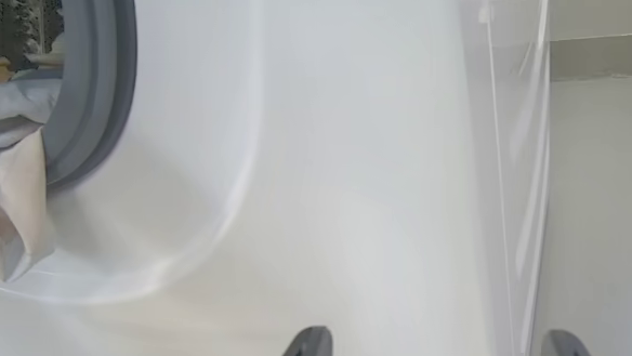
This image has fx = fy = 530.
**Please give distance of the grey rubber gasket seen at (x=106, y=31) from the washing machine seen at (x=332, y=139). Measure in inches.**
4.4in

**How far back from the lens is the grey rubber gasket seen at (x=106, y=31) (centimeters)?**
25.7cm

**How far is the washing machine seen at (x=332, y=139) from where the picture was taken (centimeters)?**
22.2cm

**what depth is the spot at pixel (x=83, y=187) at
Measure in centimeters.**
33.7cm

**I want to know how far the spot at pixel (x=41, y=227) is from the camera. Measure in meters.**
0.330m

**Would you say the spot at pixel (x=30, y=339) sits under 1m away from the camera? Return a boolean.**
true

